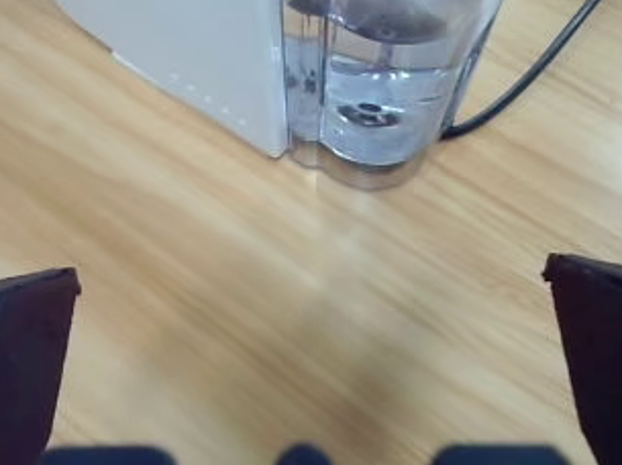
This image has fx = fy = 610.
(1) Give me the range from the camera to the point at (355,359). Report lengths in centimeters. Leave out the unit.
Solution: 29.4
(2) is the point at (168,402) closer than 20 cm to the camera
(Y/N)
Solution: N.
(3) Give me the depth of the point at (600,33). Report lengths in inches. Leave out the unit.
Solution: 15.3
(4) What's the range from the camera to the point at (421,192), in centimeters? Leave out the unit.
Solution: 33.7
